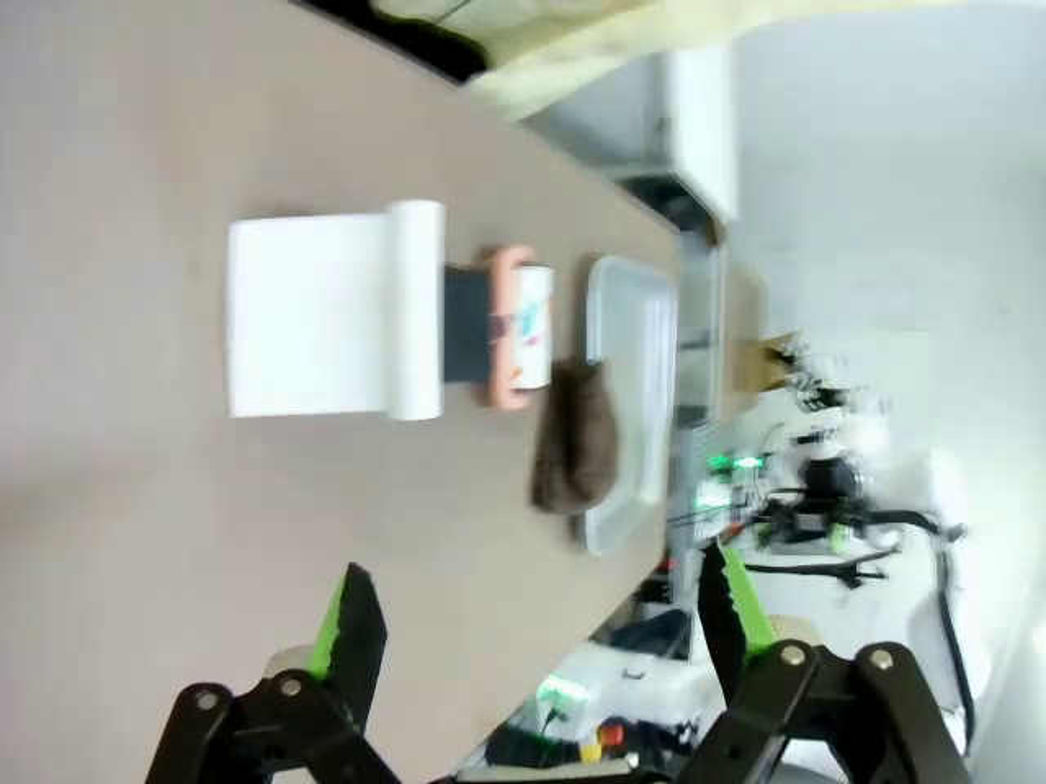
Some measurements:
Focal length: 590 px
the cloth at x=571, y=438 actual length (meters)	0.16
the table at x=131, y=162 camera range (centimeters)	22
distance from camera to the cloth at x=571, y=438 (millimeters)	610
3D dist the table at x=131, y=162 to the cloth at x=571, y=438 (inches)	19
